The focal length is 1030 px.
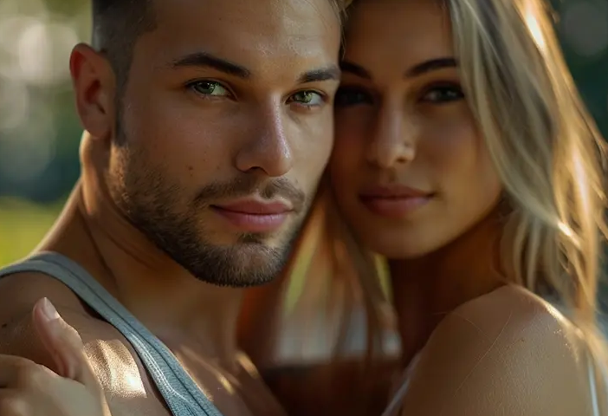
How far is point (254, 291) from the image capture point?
325 cm

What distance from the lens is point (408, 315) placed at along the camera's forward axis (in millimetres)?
2875

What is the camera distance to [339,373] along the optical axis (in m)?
3.11

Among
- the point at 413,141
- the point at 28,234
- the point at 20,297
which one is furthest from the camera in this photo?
the point at 28,234

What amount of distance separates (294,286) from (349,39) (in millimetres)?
958

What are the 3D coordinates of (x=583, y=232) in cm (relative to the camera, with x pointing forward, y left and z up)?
(272, -73, -6)

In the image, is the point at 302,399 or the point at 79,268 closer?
the point at 79,268

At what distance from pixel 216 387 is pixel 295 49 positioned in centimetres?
82

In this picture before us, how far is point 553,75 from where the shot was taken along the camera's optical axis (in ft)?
8.67

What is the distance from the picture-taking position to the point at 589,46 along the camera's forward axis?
455 inches

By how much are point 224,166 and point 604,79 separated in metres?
9.52

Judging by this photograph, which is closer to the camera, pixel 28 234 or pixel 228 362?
pixel 228 362

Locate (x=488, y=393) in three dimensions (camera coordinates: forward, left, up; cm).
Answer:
(214, -38, -38)

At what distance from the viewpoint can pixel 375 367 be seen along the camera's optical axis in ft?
10.2

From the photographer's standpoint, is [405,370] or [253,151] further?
[405,370]

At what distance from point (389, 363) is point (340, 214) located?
51 centimetres

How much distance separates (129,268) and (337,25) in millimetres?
754

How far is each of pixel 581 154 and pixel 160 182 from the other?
1.15 meters

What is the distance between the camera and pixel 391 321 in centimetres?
316

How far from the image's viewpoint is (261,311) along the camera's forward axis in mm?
3194

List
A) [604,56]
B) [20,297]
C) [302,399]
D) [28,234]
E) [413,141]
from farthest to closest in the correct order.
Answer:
[28,234] → [604,56] → [302,399] → [413,141] → [20,297]

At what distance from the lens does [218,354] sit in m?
2.65

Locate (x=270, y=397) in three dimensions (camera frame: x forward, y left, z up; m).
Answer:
(2.83, 0.09, -0.52)
